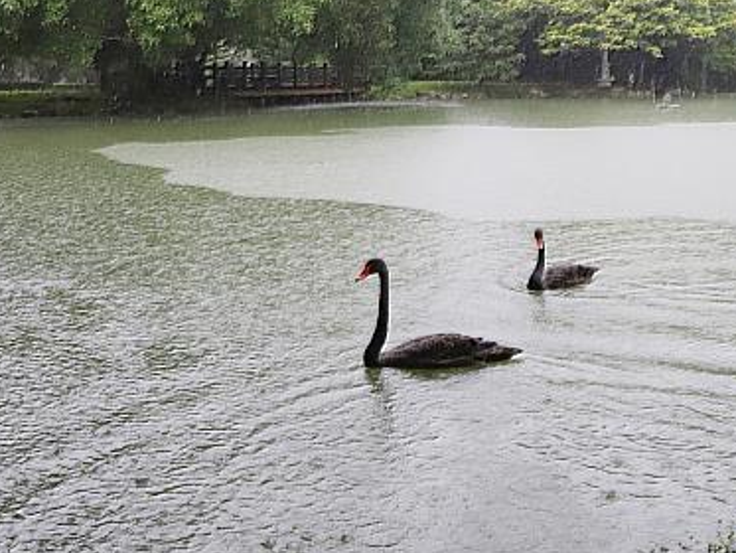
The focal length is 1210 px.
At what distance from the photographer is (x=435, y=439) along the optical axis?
560 cm

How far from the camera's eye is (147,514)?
4726 mm

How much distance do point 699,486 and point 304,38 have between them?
2397 centimetres

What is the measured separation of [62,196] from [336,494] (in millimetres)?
9545

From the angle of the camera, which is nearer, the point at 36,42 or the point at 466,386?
the point at 466,386

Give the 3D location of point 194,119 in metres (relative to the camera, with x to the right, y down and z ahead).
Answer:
(-3.55, -3.24, 25.38)

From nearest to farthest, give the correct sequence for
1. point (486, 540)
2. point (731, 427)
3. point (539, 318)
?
point (486, 540)
point (731, 427)
point (539, 318)

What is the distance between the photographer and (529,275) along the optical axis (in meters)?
9.14

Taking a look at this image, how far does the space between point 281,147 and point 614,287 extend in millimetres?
11248

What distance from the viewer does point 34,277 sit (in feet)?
30.6

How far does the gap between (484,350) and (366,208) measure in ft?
20.3

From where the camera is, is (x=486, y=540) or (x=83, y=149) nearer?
(x=486, y=540)

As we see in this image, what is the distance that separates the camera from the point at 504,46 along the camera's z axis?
36.7 metres

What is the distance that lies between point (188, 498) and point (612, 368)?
8.99 ft

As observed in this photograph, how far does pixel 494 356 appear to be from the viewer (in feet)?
22.3

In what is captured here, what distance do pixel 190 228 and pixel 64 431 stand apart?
590cm

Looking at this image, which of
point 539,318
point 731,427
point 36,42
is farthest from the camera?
point 36,42

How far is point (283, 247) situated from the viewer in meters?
10.5

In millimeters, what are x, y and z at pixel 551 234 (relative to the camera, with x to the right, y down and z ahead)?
(1712, -395, 11191)

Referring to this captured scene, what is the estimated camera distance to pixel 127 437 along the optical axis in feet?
18.5

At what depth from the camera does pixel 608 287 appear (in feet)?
28.7

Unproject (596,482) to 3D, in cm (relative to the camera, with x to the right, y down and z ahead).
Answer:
(94, 85, 493)
